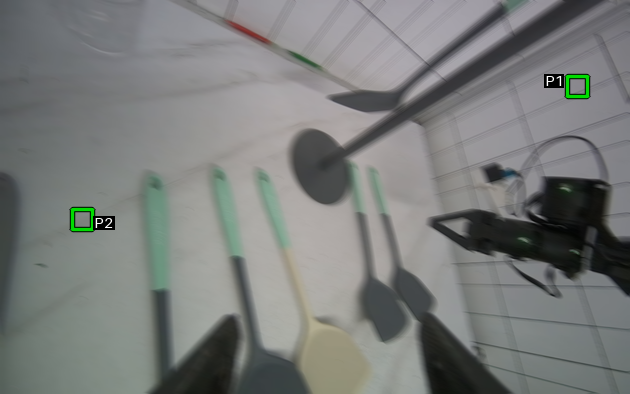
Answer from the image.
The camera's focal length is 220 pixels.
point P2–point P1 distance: 91.1 cm
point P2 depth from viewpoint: 20.0 cm
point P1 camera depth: 51.9 cm
